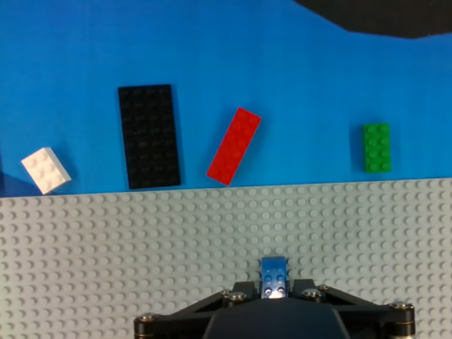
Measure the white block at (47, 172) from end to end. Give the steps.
Real size ≈ 2.4 cm
Opposite edges: (35, 153), (57, 187)
Size in the image = sqrt((57 - 35)^2 + (187 - 153)^2) = 40 px
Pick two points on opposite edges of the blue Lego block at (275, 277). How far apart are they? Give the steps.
Real size ≈ 1.6 cm
Opposite edges: (262, 277), (286, 277)
Size in the image = 286 - 262 = 24 px
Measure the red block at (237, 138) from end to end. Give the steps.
Real size ≈ 4.7 cm
Opposite edges: (217, 179), (250, 113)
Size in the image = sqrt((250 - 217)^2 + (179 - 113)^2) = 74 px
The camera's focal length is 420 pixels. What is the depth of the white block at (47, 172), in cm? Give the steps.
Depth = focal length * real size / size in the image = 420 * 2.4 / 40 = 25.2 cm
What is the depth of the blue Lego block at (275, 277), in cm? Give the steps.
Depth = focal length * real size / size in the image = 420 * 1.6 / 24 = 28.0 cm
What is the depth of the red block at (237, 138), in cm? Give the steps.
Depth = focal length * real size / size in the image = 420 * 4.7 / 74 = 26.7 cm
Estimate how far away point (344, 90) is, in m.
0.277
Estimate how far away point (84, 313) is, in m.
0.275
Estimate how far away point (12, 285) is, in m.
0.270
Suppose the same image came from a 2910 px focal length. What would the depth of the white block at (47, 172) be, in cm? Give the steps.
Depth = focal length * real size / size in the image = 2910 * 2.4 / 40 = 174.6 cm
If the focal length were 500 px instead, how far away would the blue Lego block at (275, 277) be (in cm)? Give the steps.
Depth = focal length * real size / size in the image = 500 * 1.6 / 24 = 33.3 cm
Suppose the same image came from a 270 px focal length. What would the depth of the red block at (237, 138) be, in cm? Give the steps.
Depth = focal length * real size / size in the image = 270 * 4.7 / 74 = 17.1 cm
